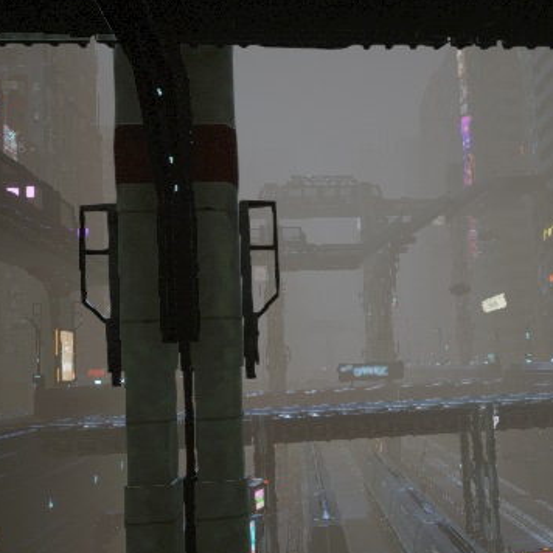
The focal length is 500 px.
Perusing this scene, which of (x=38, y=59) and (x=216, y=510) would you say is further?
(x=38, y=59)

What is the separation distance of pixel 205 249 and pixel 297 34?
3.94 metres

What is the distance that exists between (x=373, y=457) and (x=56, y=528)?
108ft

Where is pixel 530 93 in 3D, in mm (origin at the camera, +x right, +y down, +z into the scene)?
(37159, -26071, 72060)

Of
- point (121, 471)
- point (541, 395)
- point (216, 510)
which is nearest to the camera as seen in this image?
point (216, 510)

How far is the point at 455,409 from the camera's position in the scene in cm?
2827

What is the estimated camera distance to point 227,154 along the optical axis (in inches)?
387

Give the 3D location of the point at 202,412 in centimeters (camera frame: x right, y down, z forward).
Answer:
(-130, 251, 900)

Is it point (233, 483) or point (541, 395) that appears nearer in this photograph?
point (233, 483)

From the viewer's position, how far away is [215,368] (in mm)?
9134

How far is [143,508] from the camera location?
28.5 feet

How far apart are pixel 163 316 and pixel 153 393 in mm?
1420

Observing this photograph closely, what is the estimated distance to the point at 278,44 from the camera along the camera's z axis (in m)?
9.17

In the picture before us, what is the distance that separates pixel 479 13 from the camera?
27.2 ft

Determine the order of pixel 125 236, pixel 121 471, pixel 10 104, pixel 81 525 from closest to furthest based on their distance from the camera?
pixel 125 236 < pixel 81 525 < pixel 121 471 < pixel 10 104

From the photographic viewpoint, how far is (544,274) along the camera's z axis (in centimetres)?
6679

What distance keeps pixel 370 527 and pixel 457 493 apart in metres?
12.3

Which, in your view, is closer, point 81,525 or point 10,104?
point 81,525

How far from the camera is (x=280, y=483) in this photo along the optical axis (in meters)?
56.6

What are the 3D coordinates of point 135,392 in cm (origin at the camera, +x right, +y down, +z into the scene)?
(-247, 214, 912)

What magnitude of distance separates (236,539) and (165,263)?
5.10 m

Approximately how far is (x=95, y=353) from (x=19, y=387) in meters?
12.8

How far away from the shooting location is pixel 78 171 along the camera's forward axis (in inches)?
2555
